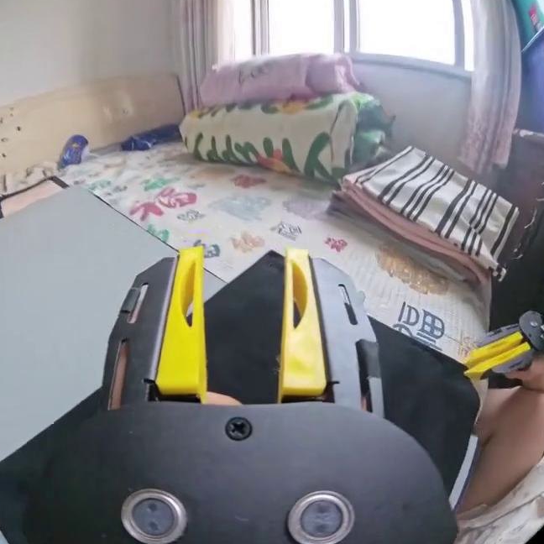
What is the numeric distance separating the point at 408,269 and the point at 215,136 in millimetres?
1818

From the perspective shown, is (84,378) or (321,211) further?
(321,211)

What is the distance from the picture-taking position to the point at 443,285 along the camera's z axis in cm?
79.5

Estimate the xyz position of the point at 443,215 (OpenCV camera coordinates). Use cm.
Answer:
(73.4, -21.6, 84.1)

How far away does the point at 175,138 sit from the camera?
9.407ft

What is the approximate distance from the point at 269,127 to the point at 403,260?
4.170ft

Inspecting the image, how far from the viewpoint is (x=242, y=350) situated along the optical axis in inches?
20.90

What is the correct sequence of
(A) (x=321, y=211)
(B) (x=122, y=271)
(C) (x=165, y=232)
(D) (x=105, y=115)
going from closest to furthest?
(B) (x=122, y=271) → (C) (x=165, y=232) → (A) (x=321, y=211) → (D) (x=105, y=115)

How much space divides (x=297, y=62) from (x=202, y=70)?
6.760ft

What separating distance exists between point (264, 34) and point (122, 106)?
2.44 metres

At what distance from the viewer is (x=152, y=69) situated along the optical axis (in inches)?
105.33

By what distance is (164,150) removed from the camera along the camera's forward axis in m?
2.44

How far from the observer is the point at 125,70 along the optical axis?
236.3cm

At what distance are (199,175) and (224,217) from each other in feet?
2.60

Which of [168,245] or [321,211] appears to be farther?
[321,211]

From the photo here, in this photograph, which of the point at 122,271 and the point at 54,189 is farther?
the point at 54,189

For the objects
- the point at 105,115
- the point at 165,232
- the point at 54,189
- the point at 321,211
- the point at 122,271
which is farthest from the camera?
the point at 105,115

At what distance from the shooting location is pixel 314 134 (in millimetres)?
1323

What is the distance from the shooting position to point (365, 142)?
1.42 meters

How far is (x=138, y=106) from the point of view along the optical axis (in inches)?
110.54

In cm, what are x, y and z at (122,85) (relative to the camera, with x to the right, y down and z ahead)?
(-230.0, -288.3, 244.9)

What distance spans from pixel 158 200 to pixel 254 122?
946mm

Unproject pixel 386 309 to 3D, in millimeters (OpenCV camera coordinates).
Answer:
(371, 126, 721)
